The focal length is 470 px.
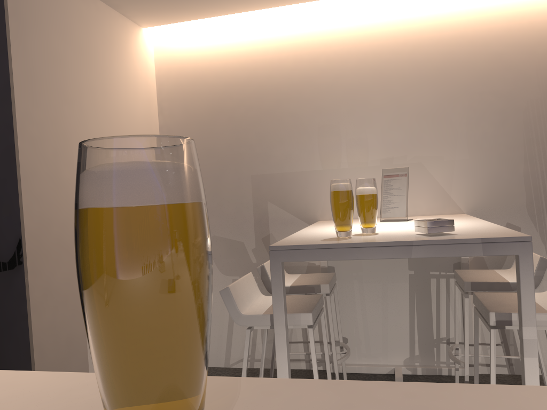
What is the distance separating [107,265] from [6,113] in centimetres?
228

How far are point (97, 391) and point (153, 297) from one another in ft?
0.82

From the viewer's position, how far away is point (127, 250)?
1.08ft

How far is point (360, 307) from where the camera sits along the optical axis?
3.38 metres

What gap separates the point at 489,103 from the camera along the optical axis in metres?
3.14

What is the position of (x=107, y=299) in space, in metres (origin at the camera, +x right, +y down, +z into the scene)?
(-0.12, 0.07, 0.33)

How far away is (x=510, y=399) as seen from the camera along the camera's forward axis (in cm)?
44

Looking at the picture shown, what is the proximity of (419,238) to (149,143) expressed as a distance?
67.3 inches

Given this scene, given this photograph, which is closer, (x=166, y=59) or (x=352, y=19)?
(x=352, y=19)

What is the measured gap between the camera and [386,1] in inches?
129

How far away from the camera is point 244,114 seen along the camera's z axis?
11.6 ft

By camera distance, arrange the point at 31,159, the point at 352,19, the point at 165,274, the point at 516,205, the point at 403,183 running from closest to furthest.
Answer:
the point at 165,274
the point at 31,159
the point at 403,183
the point at 516,205
the point at 352,19

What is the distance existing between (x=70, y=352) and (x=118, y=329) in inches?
99.0

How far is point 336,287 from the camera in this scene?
10.5 feet

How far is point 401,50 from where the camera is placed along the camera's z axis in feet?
10.7

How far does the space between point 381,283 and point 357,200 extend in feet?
4.31

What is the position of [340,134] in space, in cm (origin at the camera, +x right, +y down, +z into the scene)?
(48, -50, 337)

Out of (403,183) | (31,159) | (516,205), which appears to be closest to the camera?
(31,159)

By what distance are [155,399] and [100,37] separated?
306cm

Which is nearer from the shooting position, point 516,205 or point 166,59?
point 516,205

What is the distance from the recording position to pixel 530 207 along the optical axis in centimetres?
310

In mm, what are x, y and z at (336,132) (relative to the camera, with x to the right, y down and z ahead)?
(447, -516, 3377)

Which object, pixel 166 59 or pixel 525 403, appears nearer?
pixel 525 403
